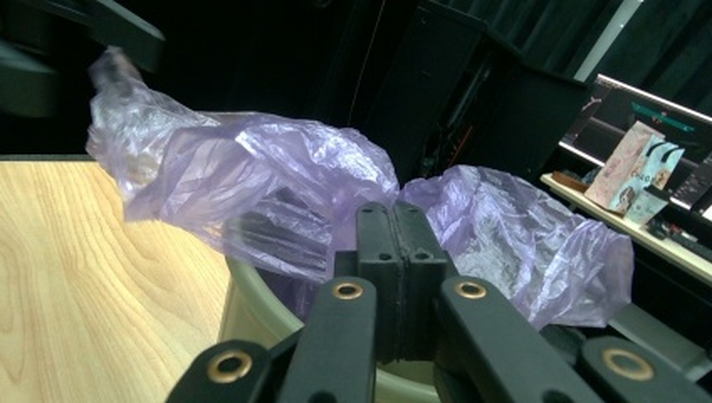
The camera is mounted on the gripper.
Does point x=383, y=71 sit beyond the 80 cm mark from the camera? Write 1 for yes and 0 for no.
1
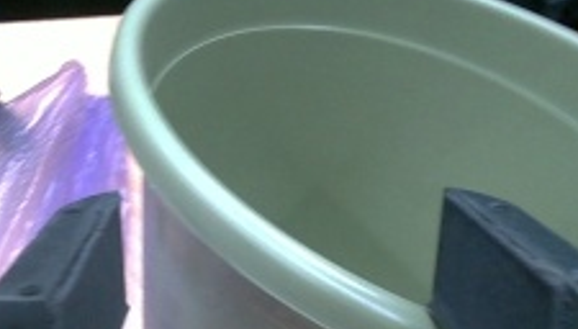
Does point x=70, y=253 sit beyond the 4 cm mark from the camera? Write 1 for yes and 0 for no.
1
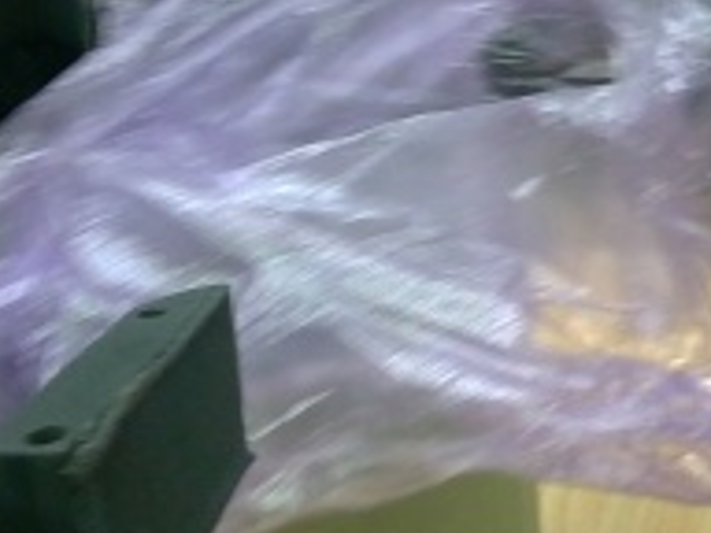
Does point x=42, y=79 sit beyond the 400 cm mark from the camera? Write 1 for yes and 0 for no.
0
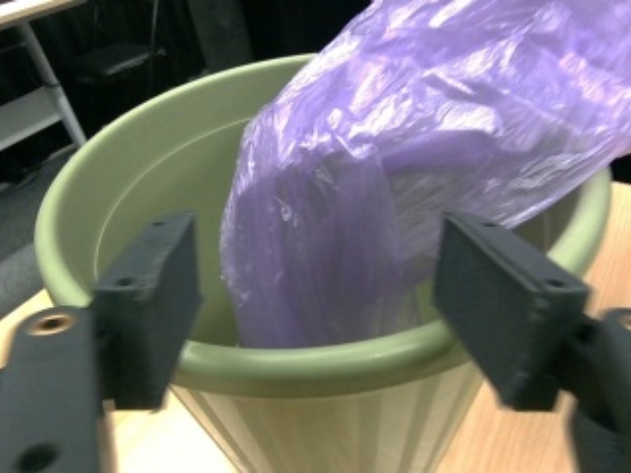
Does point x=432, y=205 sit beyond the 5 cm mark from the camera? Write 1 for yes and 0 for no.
1
